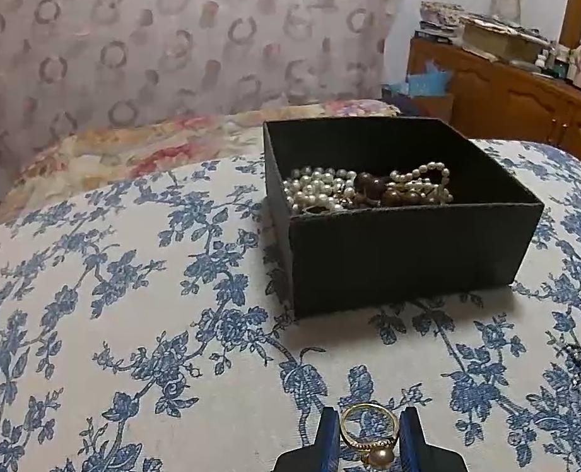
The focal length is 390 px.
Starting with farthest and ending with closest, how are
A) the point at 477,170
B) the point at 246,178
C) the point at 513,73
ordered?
the point at 513,73 → the point at 246,178 → the point at 477,170

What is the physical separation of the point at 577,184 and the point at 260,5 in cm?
188.1

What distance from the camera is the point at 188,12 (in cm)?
167.0

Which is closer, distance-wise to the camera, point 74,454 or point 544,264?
point 74,454

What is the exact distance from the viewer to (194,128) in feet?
4.16

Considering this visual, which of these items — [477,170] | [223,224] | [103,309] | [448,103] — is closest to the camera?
[103,309]

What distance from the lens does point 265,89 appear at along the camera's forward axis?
2.02 meters

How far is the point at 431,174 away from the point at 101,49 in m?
1.96

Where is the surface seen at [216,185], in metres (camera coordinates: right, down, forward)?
(-0.059, -0.041, 0.303)

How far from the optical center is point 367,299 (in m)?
0.18

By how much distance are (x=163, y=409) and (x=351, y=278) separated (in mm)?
101

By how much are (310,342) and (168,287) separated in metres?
0.09

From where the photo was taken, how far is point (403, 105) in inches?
56.40

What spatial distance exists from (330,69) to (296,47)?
0.24 meters

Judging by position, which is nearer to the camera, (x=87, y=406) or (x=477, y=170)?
(x=87, y=406)

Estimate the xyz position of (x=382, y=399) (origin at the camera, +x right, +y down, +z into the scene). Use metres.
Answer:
(0.037, 0.066, 0.144)

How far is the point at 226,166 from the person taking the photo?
0.33m

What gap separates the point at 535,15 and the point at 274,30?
1.37 m

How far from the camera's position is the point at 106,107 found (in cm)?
178.8

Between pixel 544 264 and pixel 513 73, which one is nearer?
pixel 544 264

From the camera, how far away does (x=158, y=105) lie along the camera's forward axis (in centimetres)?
189.2

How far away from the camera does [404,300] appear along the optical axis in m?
0.19

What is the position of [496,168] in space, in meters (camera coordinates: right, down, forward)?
(0.116, -0.044, 0.202)
